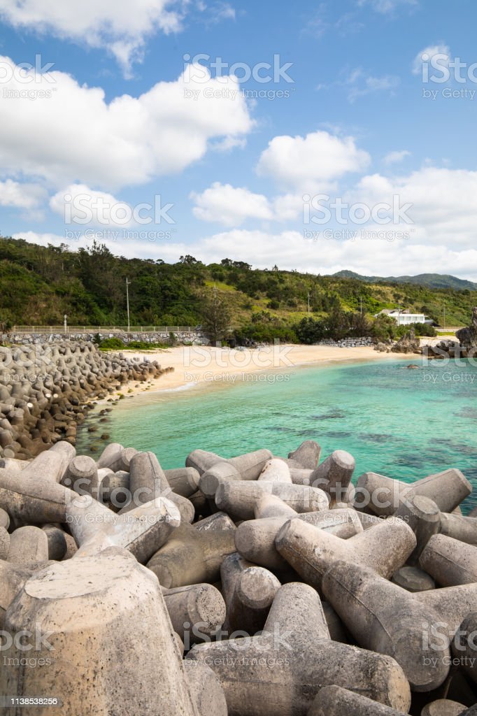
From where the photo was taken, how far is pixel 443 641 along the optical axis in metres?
2.86

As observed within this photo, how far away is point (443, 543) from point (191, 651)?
8.43 feet

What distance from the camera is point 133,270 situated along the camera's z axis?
7381cm

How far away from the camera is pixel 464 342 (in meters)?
54.3

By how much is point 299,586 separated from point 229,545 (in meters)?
1.37

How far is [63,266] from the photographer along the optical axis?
7406 centimetres

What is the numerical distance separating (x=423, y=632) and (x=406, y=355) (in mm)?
53371

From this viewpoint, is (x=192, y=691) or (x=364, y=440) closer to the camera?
(x=192, y=691)

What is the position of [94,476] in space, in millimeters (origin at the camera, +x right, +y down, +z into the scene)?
(-2022, 1668, 6633)

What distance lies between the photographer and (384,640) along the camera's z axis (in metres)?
2.94

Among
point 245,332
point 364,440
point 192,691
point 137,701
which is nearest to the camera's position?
point 137,701

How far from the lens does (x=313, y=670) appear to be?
8.61 feet

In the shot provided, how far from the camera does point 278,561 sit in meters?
4.03

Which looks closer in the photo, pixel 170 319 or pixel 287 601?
pixel 287 601

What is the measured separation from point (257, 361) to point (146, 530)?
37442 millimetres

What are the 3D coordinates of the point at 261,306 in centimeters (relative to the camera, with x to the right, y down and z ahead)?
(374, -820, 7519)

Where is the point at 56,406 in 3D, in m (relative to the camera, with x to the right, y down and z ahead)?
(-6.68, 1.78, 17.30)

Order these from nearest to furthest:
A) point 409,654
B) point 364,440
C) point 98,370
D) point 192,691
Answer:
point 192,691 → point 409,654 → point 364,440 → point 98,370

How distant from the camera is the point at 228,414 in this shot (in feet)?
61.3

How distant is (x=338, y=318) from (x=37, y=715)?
61.4 metres

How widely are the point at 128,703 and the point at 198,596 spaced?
1719mm

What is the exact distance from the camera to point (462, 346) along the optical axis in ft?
178

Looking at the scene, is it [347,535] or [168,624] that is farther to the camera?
[347,535]
